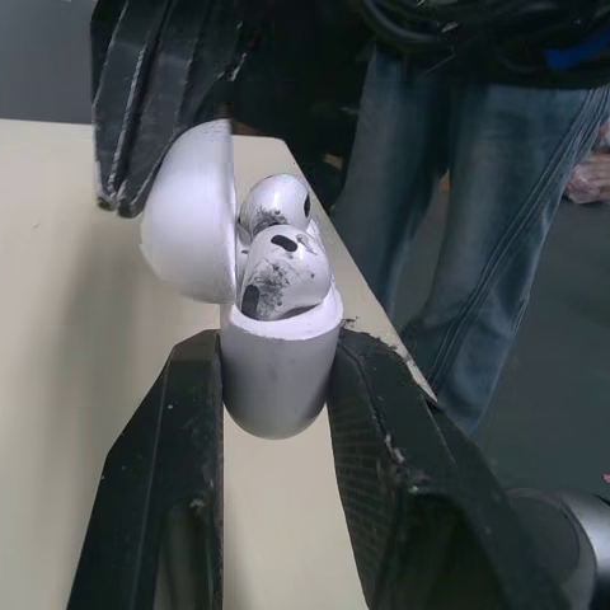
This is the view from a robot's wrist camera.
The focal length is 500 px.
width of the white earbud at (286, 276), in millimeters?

My estimate is 13 mm.

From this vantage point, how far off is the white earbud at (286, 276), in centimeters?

About 7.6 cm.

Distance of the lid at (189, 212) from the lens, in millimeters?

77 mm from the camera.

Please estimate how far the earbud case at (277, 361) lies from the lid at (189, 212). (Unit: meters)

0.026 m

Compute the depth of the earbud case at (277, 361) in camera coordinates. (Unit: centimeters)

Estimated at 7.6 cm.

